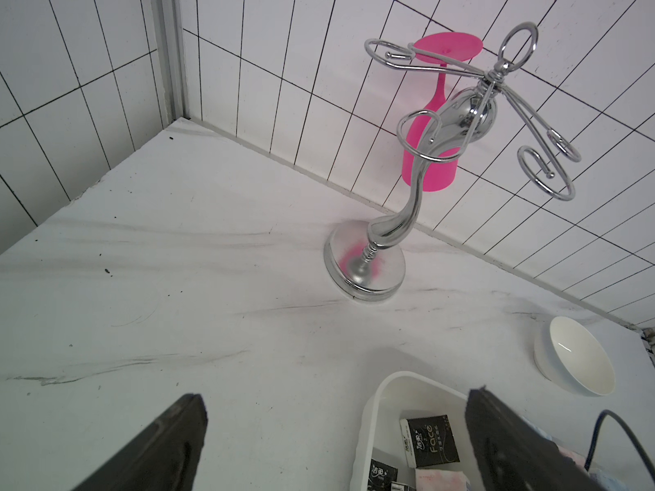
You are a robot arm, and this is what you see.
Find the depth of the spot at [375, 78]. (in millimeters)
447 mm.
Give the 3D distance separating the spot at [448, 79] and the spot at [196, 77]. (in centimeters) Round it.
44 cm.
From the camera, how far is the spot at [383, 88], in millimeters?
454 mm.
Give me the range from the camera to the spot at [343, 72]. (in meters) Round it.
0.45 m.
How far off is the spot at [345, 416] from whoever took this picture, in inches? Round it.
13 in.
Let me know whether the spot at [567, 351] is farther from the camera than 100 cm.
No.
